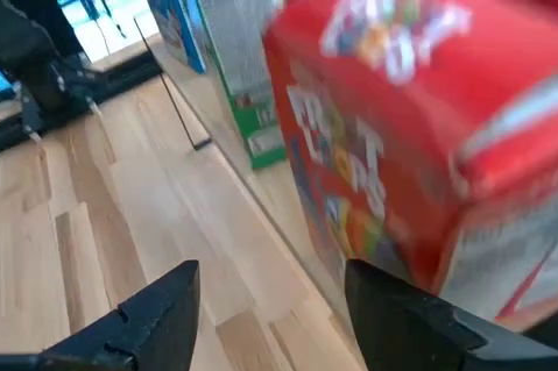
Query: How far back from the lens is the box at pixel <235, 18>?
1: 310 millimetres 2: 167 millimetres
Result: 2: 167 millimetres
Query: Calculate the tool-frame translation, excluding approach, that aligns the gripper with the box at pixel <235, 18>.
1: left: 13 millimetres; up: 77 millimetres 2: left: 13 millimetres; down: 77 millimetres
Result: 1: left: 13 millimetres; up: 77 millimetres
